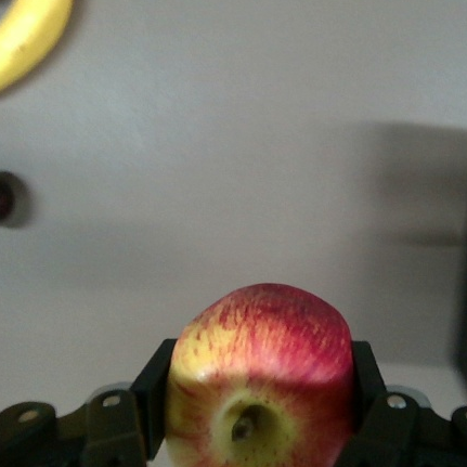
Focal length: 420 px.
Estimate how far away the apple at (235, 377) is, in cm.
13.0
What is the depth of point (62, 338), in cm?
47.0
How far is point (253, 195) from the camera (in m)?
0.437
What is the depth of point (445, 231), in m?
0.440
